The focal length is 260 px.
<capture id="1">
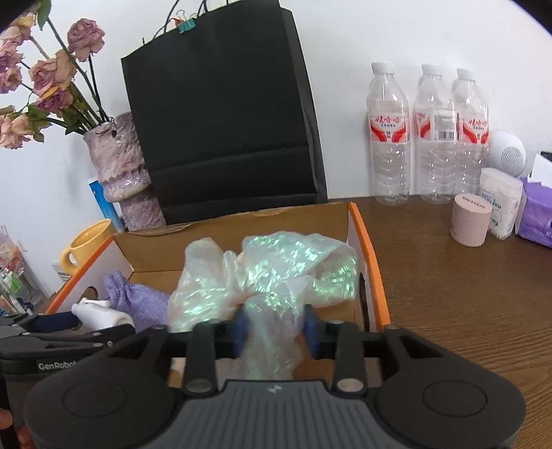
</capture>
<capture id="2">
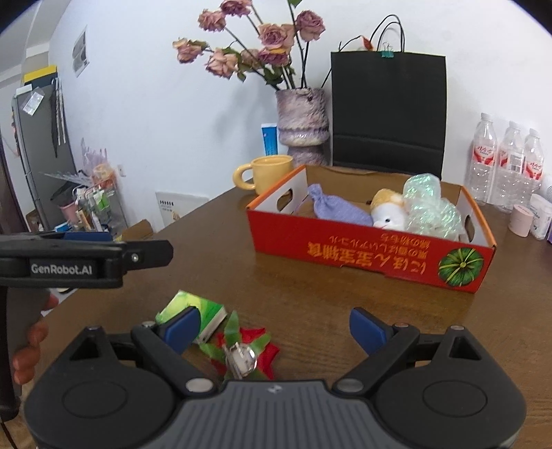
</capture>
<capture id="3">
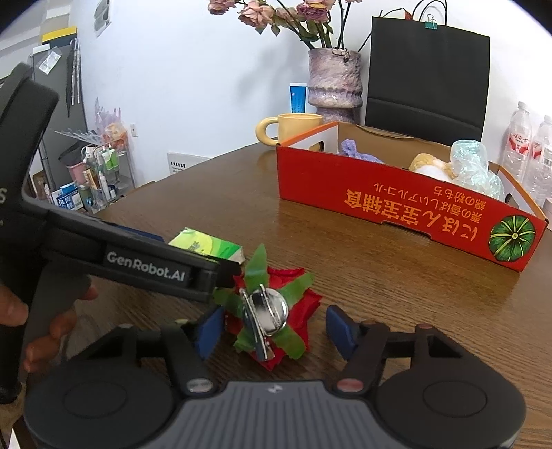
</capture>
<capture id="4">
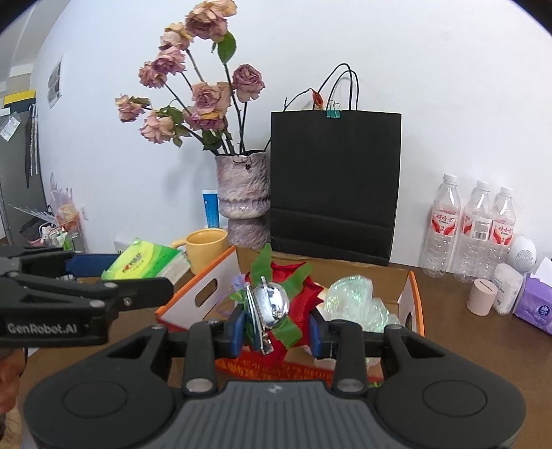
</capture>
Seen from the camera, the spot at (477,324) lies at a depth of 342 mm.
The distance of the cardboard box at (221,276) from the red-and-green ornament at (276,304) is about 341 mm.
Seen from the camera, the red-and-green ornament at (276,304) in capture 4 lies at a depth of 126 mm.
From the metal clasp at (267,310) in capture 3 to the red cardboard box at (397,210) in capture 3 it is 196 mm.
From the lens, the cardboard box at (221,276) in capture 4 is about 452 mm away.
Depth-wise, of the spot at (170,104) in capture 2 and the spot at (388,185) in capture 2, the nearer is the spot at (388,185) in capture 2.
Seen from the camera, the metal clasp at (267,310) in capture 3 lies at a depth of 125 mm.
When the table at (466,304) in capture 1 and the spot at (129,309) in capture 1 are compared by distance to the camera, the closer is the table at (466,304) in capture 1.
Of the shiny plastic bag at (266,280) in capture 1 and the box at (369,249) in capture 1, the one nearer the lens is the shiny plastic bag.
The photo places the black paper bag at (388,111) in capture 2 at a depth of 434 mm.
